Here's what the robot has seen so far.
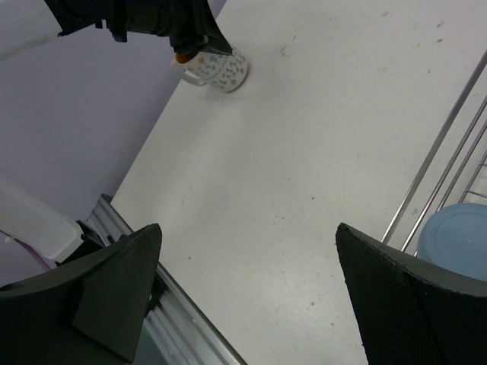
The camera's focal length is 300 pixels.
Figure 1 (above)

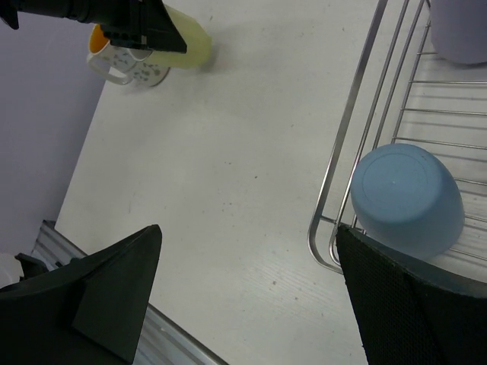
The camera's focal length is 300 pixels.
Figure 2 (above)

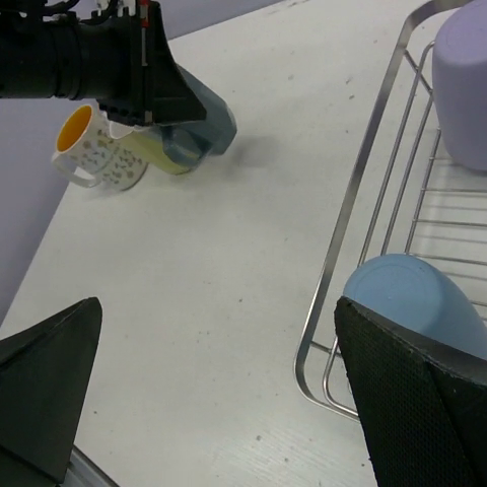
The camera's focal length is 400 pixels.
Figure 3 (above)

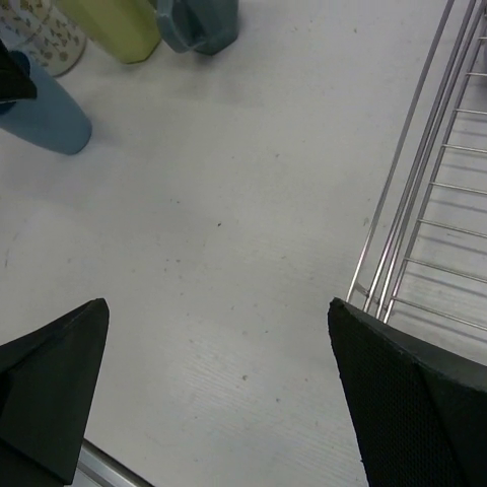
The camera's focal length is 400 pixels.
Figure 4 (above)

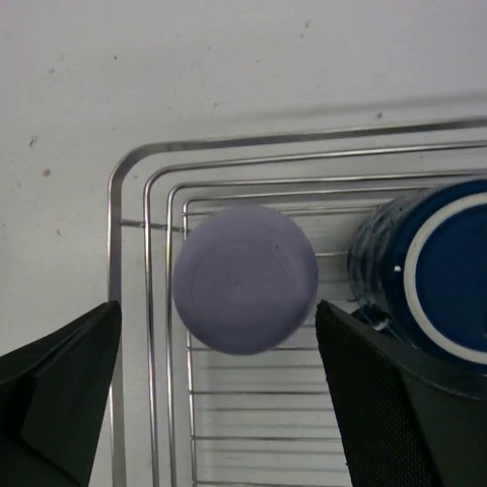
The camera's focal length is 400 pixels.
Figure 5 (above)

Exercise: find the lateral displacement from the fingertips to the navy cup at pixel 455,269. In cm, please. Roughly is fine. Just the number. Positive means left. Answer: -10
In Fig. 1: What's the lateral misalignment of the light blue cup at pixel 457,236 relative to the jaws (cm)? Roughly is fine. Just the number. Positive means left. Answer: -13
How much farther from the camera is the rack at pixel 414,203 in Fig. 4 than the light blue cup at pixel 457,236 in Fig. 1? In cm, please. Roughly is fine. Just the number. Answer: 12
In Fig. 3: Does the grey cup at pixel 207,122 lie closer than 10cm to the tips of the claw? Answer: Nope.
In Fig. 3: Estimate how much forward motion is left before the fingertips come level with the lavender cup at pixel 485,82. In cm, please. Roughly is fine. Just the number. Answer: 15
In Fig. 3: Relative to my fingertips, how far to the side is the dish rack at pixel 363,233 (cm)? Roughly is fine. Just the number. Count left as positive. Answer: -14
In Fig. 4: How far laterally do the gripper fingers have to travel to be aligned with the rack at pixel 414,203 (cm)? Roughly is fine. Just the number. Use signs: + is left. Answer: -15
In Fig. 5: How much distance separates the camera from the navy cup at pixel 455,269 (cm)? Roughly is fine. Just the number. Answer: 16
